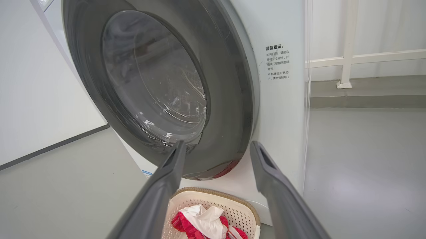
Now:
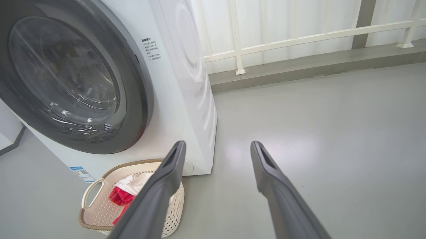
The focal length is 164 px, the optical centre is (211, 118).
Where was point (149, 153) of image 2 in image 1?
[225, 186]
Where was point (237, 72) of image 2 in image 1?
[339, 85]
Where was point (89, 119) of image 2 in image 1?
[168, 134]
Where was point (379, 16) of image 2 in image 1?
out of view
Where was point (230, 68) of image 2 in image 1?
[328, 77]
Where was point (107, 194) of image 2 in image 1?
[170, 217]
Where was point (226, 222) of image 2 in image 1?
out of view
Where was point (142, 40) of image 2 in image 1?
[266, 48]
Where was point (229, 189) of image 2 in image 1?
out of view
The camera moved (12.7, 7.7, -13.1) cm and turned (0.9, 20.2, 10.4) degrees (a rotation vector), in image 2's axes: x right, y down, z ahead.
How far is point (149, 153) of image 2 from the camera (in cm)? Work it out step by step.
Match in image 1: (225, 186)
Lens distortion: small
Corrected for the turn = (225, 186) rotated by (-0.9, -20.2, -10.4) degrees = (179, 192)
Shift in y = 192 − 153 = 39 px
Pixels from centre = 192 − 118 = 74 px
Depth = (focal length × move down − pixels from centre × move ahead) ÷ shift = (164 × 7.7 − 74 × (-13.1)) ÷ 39 = (1262.8 − (-969.4)) ÷ 39 = 2232.2 ÷ 39 = 57.2 cm
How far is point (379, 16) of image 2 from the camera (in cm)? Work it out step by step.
Match in image 1: out of view, so can't triangulate
Estimated depth ≈ 100.4 cm
